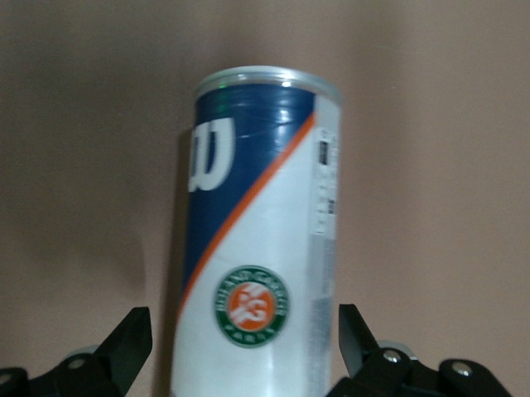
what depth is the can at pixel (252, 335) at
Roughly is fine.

It's 0.15 m away.

